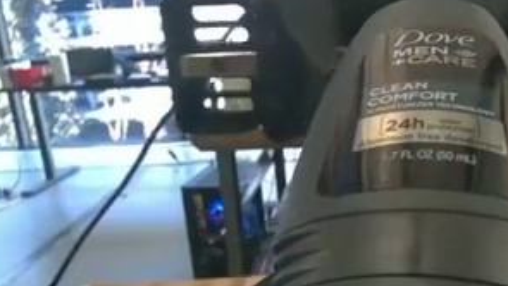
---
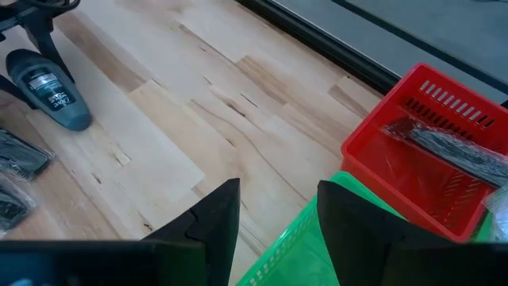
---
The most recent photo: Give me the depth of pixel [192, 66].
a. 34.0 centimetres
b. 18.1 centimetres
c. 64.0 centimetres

a. 34.0 centimetres

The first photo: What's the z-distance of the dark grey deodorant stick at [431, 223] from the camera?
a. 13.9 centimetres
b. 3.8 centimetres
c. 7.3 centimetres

c. 7.3 centimetres

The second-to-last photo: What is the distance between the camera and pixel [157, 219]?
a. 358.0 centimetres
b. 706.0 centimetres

a. 358.0 centimetres

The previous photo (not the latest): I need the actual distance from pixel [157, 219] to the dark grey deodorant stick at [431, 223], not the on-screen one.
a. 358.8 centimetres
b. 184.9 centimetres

a. 358.8 centimetres

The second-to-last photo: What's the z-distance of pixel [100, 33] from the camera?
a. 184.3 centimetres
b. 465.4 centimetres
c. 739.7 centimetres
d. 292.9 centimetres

b. 465.4 centimetres

